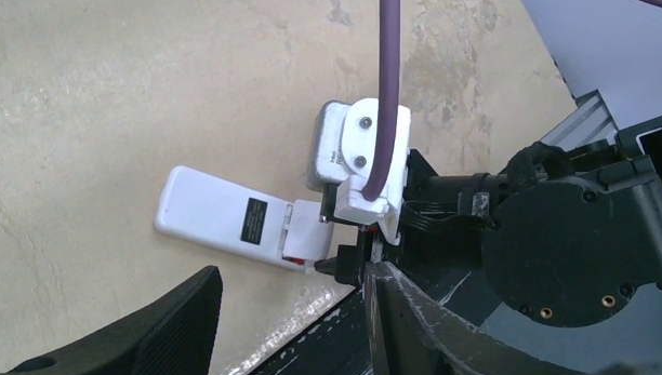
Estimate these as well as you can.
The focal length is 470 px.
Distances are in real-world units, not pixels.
The distance of the spot at (304,119) from the spot at (51,129) is about 0.21m.
The depth offset of the spot at (449,0) relative to the spot at (98,298) is 0.29m.
The spot at (539,236) sits 0.18m from the camera.
